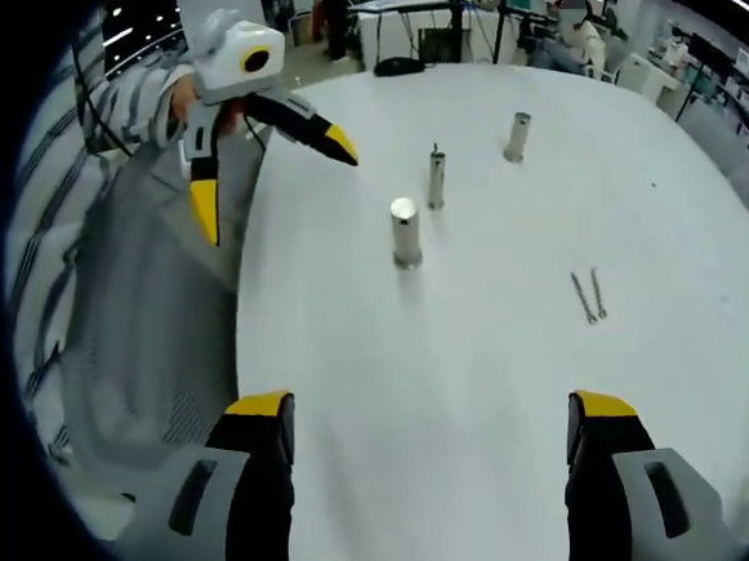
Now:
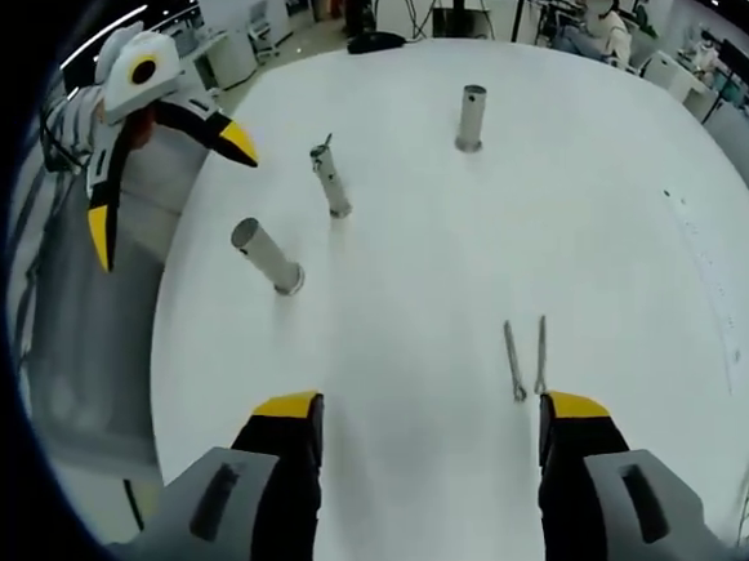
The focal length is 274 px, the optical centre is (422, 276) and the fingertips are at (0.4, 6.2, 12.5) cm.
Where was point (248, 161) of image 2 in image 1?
[349, 161]
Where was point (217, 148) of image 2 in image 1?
[316, 147]
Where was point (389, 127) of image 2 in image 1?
[448, 142]
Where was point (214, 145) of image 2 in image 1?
[313, 143]
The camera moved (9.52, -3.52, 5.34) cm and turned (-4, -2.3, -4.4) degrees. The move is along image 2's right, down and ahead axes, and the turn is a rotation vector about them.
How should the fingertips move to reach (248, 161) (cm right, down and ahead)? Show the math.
Same point in image 1: (349, 161)
Lens distortion: too large to triangulate
Depth by eye ≈ 18.6 cm
Right of the camera ≈ -15.1 cm
Down from the camera ≈ -9.9 cm
Offset = (right, down, depth) − fingertips = (-15.1, -9.9, 18.6) − (0.4, 6.2, 12.5) = (-15.5, -16.1, 6.1) cm
Would closing now pinch that exact spot? no
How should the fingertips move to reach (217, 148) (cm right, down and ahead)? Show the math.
Same point in image 1: (316, 147)
Lens distortion: too large to triangulate
Depth by eye ≈ 16.7 cm
Right of the camera ≈ -17.7 cm
Down from the camera ≈ -11.0 cm
Offset = (right, down, depth) − fingertips = (-17.7, -11.0, 16.7) − (0.4, 6.2, 12.5) = (-18.1, -17.2, 4.2) cm
Would closing now pinch that exact spot? no
